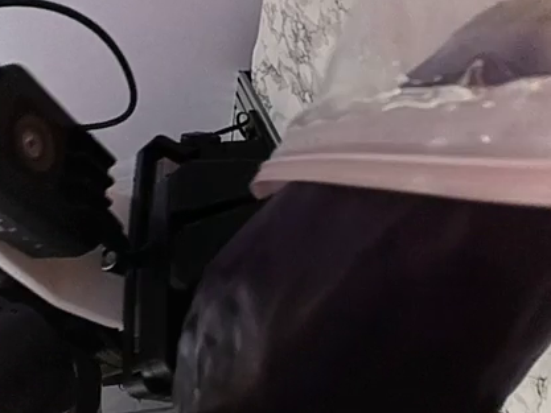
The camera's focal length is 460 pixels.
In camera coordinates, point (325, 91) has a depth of 437 mm.
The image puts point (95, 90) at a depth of 751 mm.
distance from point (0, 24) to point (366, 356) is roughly 777 mm
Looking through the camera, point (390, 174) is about 76 mm away.
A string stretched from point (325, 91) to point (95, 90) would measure 493 mm.
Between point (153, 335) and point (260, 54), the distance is 545 mm.
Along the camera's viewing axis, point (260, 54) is 615 mm out.
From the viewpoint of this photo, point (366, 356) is 72 mm away.
